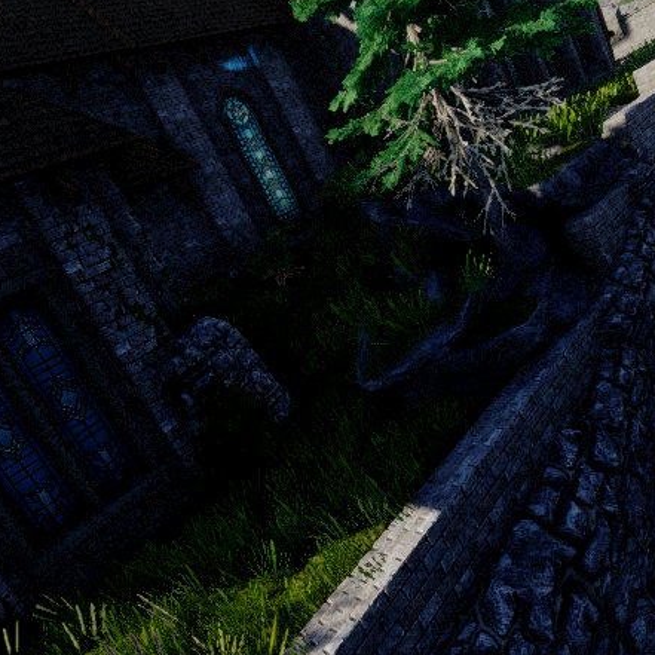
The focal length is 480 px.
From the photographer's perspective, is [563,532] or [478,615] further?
[563,532]

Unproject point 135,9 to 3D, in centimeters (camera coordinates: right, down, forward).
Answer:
(-510, -842, 1223)

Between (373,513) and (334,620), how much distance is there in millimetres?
1459

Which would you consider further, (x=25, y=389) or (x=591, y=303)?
(x=591, y=303)

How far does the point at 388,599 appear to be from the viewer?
4.68 m

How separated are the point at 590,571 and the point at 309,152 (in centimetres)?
1251

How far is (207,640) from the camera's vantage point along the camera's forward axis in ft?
15.7

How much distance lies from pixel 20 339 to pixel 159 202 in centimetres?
567

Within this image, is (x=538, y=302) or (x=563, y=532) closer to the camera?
(x=563, y=532)

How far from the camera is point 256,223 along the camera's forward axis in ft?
43.4

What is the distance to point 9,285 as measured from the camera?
22.2 feet

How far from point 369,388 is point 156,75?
993cm

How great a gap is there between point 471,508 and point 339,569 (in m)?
1.66

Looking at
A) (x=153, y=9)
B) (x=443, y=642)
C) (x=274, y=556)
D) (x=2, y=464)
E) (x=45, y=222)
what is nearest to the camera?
(x=443, y=642)

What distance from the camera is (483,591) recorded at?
5.41 m

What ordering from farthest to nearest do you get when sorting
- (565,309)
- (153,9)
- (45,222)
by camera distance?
(153,9) → (565,309) → (45,222)

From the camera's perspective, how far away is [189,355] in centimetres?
803

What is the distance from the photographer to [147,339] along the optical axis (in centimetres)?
784

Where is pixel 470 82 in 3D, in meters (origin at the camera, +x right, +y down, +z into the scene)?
(4.41, -7.70, 15.14)

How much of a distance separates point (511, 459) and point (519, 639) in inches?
76.7

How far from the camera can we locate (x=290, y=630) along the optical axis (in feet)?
15.4

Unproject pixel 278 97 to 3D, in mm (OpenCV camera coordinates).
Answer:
(-1504, -6855, 14011)

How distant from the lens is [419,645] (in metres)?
4.85
